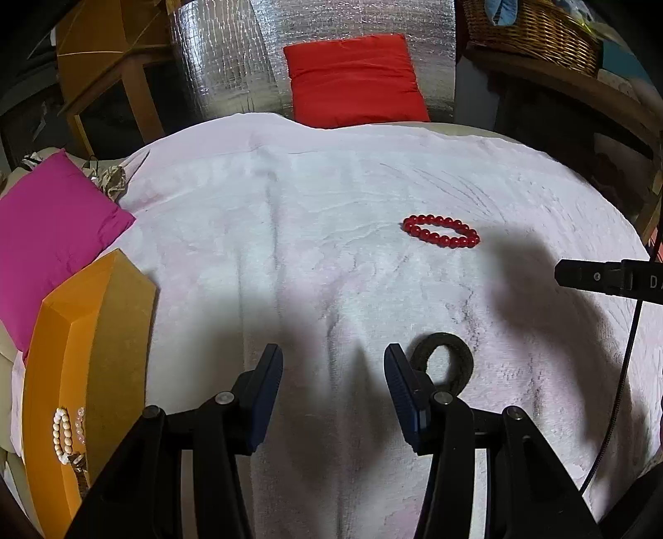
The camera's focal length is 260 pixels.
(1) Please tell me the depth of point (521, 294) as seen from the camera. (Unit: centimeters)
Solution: 16.8 centimeters.
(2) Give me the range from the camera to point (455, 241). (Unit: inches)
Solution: 8.0 inches.
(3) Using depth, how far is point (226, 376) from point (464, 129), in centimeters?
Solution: 72.6 centimeters.
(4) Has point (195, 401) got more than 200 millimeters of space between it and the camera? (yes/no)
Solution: No.
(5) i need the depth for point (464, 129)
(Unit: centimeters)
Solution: 51.1 centimeters.
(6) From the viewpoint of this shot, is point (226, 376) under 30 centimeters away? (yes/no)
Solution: Yes.
